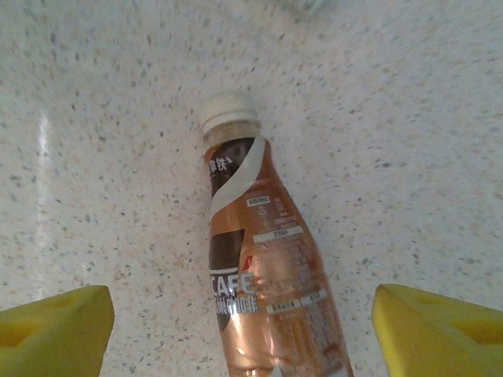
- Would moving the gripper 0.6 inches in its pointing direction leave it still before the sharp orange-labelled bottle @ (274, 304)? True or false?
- True.
